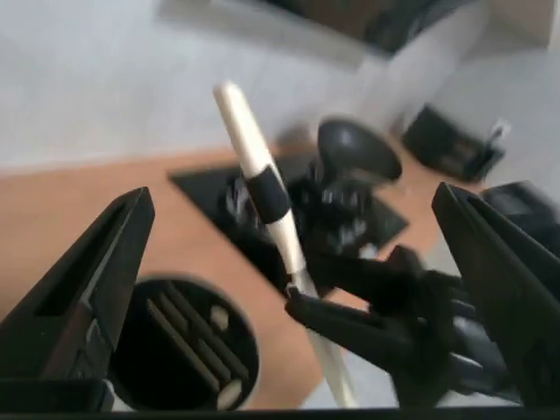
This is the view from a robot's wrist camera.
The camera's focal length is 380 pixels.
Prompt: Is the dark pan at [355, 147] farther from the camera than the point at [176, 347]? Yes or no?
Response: yes

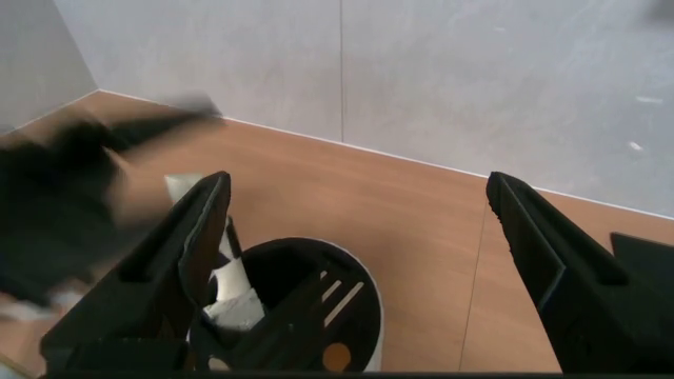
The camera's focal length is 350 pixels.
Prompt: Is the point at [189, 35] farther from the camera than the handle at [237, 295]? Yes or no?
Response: yes

